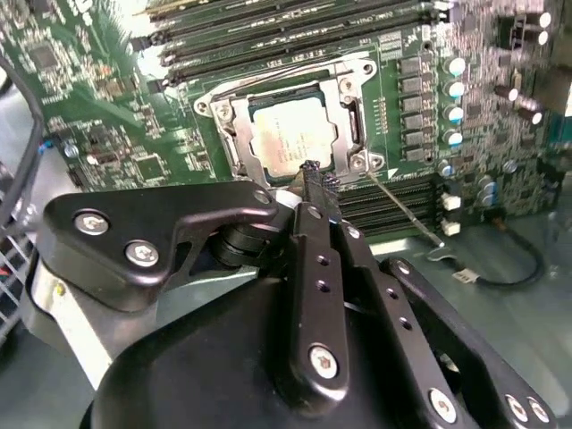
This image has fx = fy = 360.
- The cpu cover @ (239, 138) or the point at (446, 415), which one's closer?
- the point at (446, 415)
- The point at (29, 173) or the point at (323, 295), which one's closer?
- the point at (323, 295)
- The point at (376, 79) or the point at (488, 360), which one's closer?
- the point at (488, 360)
- The point at (122, 150) or the point at (443, 356), which one's closer?
- the point at (443, 356)
- Distance between the cpu cover @ (239, 138) and the point at (446, 415) please
In mm, please.
- 172 millimeters
